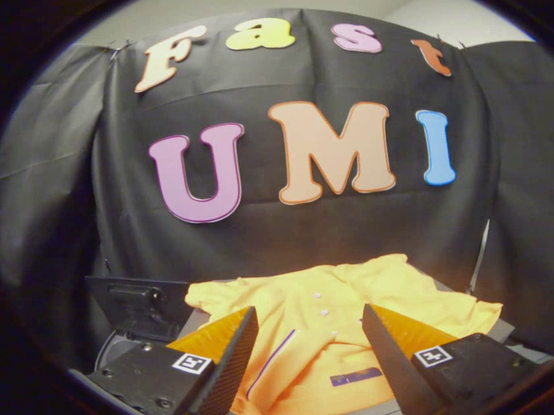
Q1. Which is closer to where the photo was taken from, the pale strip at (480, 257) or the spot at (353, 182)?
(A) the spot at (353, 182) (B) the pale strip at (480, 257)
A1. (A)

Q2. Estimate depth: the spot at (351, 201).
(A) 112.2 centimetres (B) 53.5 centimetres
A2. (B)

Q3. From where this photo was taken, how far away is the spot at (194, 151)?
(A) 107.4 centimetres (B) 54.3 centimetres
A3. (B)

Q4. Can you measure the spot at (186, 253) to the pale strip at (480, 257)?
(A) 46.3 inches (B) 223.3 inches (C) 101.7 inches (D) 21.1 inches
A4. (A)

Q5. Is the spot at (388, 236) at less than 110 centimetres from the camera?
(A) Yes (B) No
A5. (A)

